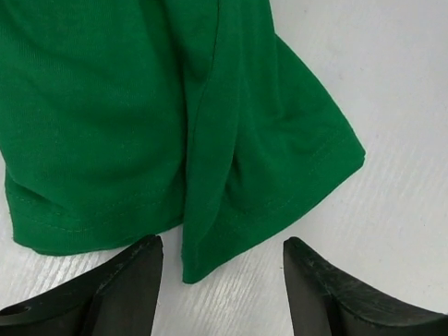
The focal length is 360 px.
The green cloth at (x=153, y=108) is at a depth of 0.15 m.
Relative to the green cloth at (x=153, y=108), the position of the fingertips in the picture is lower.
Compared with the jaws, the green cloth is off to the left.
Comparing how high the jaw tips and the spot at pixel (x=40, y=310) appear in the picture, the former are higher.
